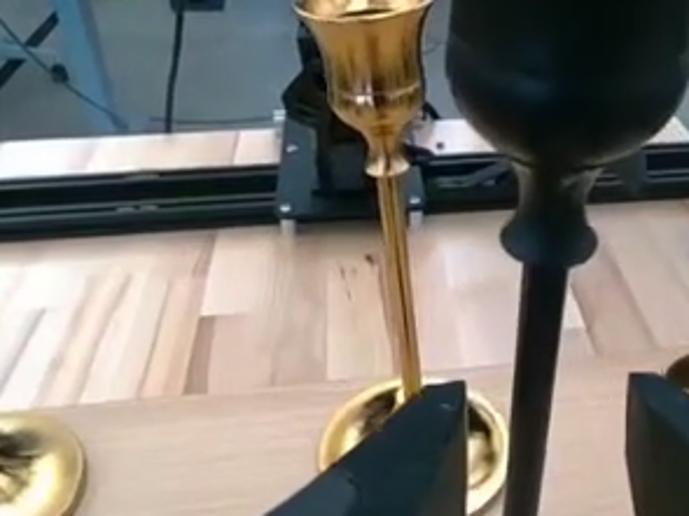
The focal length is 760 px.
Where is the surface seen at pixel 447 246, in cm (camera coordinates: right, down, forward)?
(8.7, -1.0, 62.6)

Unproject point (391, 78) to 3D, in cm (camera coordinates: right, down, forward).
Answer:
(1.2, -4.3, 18.2)

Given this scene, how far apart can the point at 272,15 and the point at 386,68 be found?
350.6 cm

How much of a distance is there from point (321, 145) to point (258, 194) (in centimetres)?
7.5

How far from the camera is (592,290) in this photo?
0.564 meters

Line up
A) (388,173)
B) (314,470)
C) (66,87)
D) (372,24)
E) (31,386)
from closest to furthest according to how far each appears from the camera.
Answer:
(372,24) → (388,173) → (314,470) → (31,386) → (66,87)

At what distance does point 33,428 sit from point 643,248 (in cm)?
48.1

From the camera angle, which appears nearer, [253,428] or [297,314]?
[253,428]

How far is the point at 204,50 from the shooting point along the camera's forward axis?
10.438 ft

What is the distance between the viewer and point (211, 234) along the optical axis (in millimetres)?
665

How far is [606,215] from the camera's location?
2.120ft

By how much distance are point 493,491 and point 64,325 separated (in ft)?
1.366

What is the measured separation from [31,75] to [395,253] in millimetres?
3309

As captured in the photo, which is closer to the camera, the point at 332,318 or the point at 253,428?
the point at 253,428

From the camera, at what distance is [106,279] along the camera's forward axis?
24.63 inches

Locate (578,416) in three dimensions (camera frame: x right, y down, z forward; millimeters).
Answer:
(87, 60, 272)

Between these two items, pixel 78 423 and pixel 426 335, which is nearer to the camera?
pixel 78 423

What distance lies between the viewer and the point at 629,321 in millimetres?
532

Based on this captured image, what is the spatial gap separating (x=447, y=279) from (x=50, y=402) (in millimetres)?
285

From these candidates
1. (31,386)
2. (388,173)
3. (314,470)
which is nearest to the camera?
(388,173)

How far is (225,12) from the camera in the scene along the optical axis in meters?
3.541

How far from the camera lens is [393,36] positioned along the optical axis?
0.581 ft

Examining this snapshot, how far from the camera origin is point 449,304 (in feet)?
1.853
